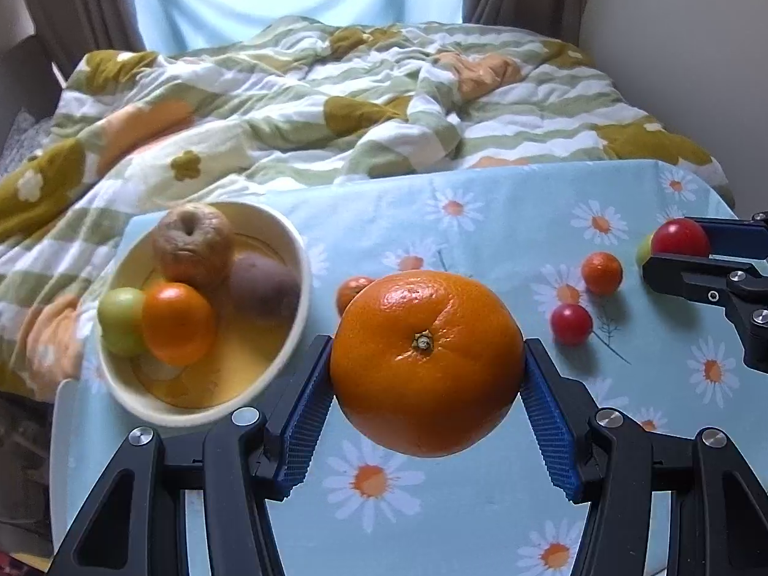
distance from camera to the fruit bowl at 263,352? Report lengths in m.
0.248 m.
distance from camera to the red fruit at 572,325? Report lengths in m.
0.255 m.
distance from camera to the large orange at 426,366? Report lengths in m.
0.092 m.
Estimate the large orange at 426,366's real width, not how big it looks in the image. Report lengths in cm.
5.4 cm.
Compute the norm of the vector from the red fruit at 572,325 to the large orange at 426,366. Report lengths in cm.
19.6 cm.
